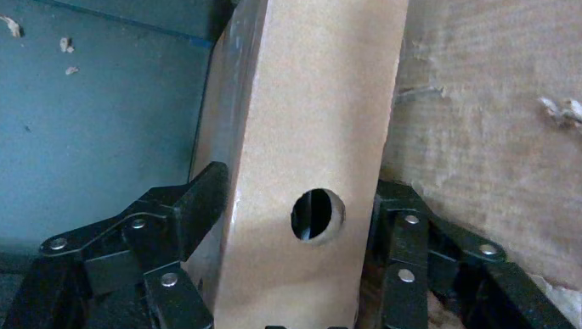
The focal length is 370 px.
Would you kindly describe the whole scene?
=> Two black gripper fingers with visible screws are on either side of a brown, cardboard-like piece with a round hole in it. A dark blue-green surface with a few small pale scraps lies to the left, and a worn, light brown surface lies to the right.
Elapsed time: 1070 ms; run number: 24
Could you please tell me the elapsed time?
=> 1070 ms
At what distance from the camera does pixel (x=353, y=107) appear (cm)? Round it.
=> about 13 centimeters
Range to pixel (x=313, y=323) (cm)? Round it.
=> about 13 centimeters
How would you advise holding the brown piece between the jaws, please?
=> Grip its sides gently to avoid crushing.
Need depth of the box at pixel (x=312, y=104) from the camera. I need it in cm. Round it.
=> about 12 centimeters
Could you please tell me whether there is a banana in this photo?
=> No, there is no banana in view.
